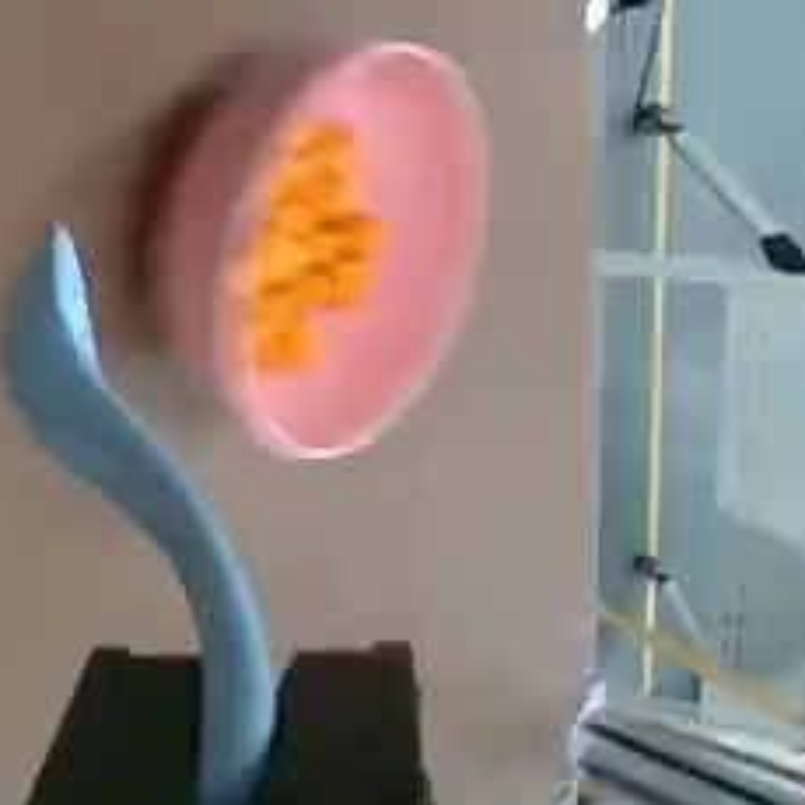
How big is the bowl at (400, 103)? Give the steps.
Actual span ≈ 12.8 cm
Opposite edges: (320, 54), (320, 456)
Span in pixels = 456 - 54 = 402 px
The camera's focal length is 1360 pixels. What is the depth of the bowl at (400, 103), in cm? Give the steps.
Distance from the camera = focal length * actual span / span in pixels = 1360 * 12.8 / 402 = 43.3 cm
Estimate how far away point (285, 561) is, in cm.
54.5
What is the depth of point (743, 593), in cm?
318.9
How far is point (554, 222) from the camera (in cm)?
69.3
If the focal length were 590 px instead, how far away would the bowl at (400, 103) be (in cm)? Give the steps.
Distance from the camera = focal length * actual span / span in pixels = 590 * 12.8 / 402 = 18.8 cm
